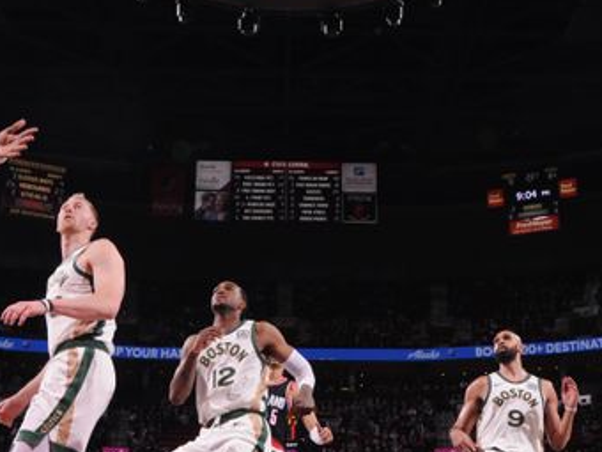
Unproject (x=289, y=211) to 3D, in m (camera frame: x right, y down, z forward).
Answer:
(-0.29, -0.38, 27.32)

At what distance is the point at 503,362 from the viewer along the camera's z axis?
26.5 feet

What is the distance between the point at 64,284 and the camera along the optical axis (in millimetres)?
5490

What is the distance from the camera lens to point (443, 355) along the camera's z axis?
33.0m

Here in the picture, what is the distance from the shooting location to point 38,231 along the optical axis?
33.9 metres

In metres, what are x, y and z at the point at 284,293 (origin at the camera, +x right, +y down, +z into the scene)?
(-0.56, 2.26, 35.42)

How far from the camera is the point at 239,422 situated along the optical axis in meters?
6.47

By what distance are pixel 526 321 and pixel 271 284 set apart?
856cm

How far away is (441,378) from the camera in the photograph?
3557 centimetres

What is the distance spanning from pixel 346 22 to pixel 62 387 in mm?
18431

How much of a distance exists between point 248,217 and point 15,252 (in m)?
10.4

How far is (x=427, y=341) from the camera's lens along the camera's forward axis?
1336 inches

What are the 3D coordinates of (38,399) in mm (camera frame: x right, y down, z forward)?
(-1303, 859, 5255)

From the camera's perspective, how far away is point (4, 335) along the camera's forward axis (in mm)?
31154

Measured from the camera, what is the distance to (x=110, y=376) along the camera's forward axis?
551 centimetres
